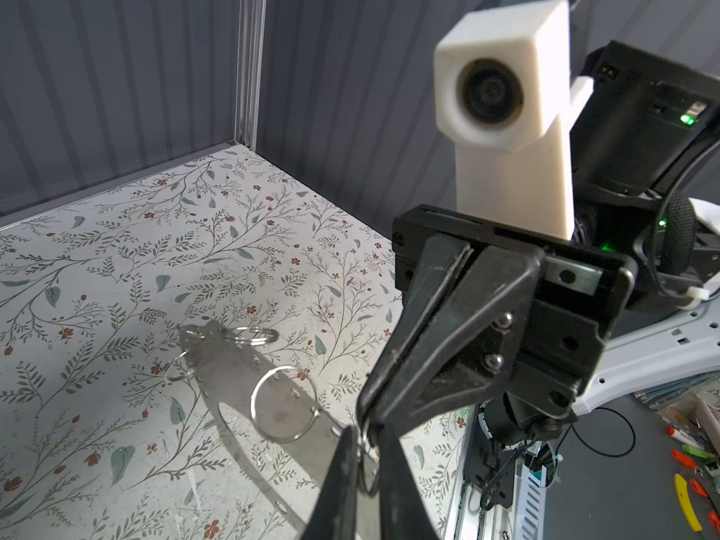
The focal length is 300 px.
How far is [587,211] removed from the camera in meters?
0.163

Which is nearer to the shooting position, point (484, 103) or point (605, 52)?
point (484, 103)

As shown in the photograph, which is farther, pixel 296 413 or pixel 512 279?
pixel 296 413

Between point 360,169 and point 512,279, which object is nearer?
point 512,279

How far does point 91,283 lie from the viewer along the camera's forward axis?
427 millimetres

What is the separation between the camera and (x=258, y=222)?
0.608 m

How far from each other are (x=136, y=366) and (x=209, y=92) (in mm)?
553

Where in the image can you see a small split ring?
[362,452]

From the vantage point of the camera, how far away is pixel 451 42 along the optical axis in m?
0.093

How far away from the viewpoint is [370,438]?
97 millimetres

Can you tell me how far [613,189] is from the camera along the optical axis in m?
0.153

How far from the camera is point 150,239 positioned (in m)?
0.503

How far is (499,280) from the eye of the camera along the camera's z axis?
116mm

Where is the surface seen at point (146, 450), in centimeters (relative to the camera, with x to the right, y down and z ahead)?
(-23.0, 18.1, 33.1)

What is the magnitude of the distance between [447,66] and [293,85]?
699 millimetres

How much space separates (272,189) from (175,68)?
0.859 feet

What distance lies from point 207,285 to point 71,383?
18.6 cm

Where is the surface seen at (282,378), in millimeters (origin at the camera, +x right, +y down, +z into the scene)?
(-107, 142, 426)

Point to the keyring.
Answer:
(284, 404)
